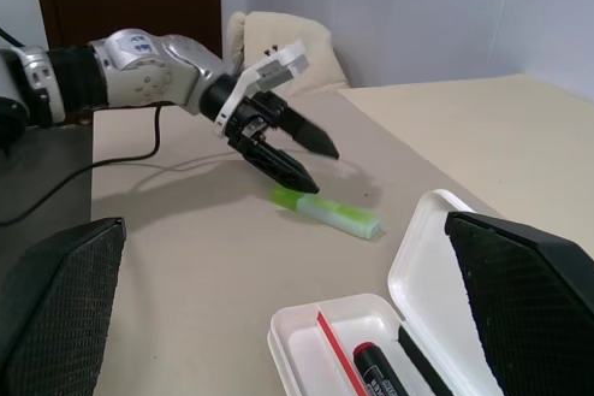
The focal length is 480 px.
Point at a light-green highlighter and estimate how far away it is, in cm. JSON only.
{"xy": [361, 223], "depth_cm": 42.1}
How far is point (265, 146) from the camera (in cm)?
44.4
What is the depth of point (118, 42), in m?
0.412
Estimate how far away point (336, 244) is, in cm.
40.9
